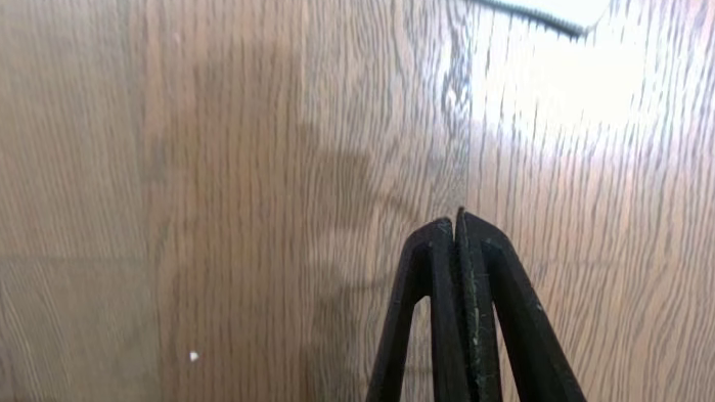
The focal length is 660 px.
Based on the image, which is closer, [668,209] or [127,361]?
[668,209]

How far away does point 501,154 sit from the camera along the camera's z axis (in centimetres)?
49.9

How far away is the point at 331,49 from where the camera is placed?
1.632 feet

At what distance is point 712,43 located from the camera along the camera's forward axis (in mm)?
473

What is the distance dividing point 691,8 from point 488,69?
0.497 ft

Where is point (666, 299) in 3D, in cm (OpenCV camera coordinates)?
(24.4, 7.7, 50.3)

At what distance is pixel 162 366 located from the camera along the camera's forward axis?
21.63 inches

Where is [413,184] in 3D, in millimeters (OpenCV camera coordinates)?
(43, -13, 507)

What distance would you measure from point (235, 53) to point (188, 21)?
4.0 cm

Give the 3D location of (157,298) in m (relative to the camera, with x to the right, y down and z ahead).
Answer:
(-0.163, 0.079, 0.540)

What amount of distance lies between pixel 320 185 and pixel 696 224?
0.291 meters

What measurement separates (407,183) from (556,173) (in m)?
0.114

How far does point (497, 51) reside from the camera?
48.7 cm

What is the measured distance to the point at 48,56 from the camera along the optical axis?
0.516 metres

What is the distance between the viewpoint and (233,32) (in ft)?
1.645

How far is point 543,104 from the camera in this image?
490mm

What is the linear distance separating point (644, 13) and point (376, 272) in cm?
27.5

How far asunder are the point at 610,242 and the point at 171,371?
0.372 metres

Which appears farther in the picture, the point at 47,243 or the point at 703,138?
the point at 47,243

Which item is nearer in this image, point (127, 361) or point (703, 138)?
point (703, 138)

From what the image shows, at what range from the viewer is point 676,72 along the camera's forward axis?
1.569ft
